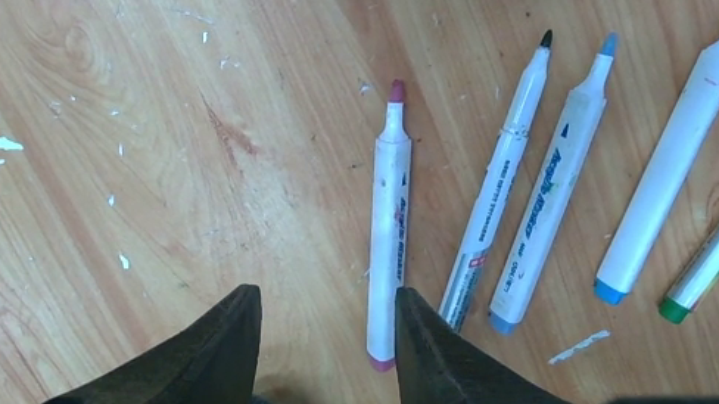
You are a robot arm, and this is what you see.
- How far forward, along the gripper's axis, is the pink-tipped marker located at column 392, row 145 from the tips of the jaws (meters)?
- 0.07 meters ahead.
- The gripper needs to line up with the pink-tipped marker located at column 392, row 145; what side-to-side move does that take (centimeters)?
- Looks like 2 centimeters right.
